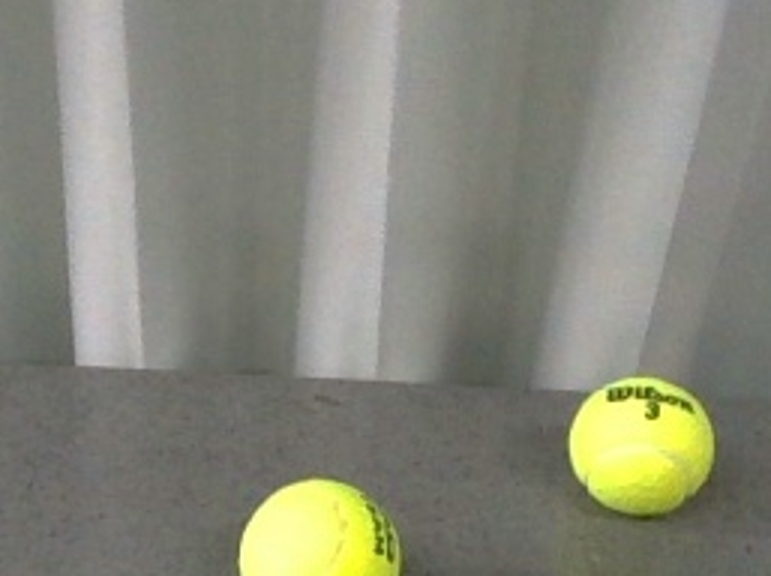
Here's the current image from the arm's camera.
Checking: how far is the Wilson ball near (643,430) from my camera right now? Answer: About 0.575 metres
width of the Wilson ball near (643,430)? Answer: About 0.068 metres
